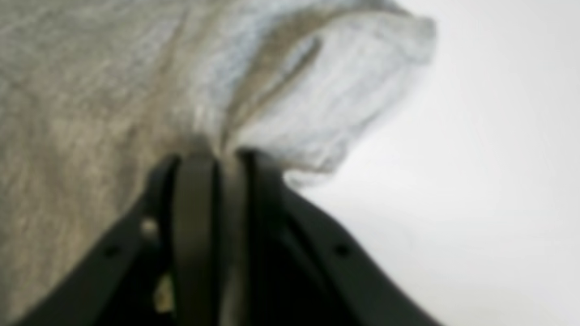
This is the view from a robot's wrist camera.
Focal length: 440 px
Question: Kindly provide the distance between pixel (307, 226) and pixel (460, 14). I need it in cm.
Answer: 7.4 centimeters.

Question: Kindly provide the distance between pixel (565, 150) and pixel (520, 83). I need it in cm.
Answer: 1.9 centimeters.

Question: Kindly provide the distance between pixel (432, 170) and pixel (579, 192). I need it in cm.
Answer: 3.2 centimeters.

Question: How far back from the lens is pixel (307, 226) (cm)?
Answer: 9.0 centimeters.

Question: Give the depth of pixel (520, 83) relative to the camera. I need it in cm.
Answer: 11.9 centimeters.

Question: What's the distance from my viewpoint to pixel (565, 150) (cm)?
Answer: 11.3 centimeters.

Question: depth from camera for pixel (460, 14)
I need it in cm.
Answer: 12.7 centimeters.

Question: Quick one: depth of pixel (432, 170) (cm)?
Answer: 11.2 centimeters.

